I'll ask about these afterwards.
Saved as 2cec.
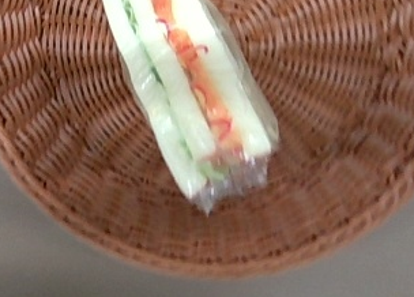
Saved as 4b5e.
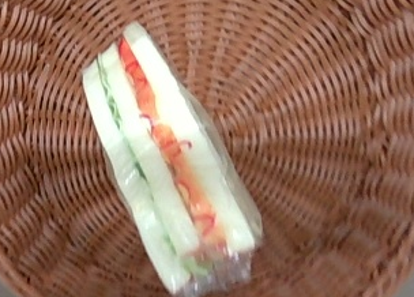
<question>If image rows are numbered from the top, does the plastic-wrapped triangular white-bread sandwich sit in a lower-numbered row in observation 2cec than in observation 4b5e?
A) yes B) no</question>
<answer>A</answer>
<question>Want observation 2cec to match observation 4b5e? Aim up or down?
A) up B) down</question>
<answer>A</answer>
